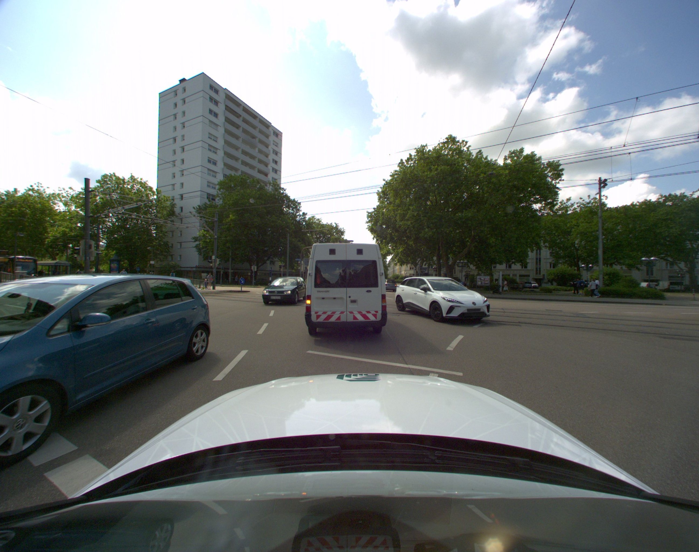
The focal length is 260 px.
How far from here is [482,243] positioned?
40020 mm

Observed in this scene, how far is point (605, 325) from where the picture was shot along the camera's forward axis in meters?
8.32

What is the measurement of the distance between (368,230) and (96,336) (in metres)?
31.7

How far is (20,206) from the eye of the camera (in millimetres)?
49524

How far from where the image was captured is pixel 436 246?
1831 inches

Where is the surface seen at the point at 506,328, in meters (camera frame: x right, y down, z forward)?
(4.43, 1.55, 7.62)

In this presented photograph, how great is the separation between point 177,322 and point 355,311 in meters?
3.37

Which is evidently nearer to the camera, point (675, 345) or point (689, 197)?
point (675, 345)

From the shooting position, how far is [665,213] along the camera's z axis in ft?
140

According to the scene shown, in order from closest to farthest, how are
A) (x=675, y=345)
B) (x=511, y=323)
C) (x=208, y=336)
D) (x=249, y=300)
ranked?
(x=208, y=336) → (x=675, y=345) → (x=511, y=323) → (x=249, y=300)

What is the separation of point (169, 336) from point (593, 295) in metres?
32.3

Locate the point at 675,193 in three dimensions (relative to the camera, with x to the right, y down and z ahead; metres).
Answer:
(54.01, -13.38, 43.93)

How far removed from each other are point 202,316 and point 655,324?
43.5 feet

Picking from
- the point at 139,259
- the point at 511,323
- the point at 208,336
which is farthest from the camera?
the point at 139,259

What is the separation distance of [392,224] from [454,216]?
6988mm

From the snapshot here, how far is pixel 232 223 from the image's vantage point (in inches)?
1701

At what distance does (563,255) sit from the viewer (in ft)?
161

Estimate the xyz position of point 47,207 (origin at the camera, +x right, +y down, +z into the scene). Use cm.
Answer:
(-6076, -1316, 5183)

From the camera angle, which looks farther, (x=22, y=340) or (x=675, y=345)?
(x=675, y=345)

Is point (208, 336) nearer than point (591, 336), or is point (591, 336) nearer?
point (208, 336)

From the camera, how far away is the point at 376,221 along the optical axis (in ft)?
104

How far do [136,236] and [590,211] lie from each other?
3379 inches

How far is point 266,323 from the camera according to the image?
819cm
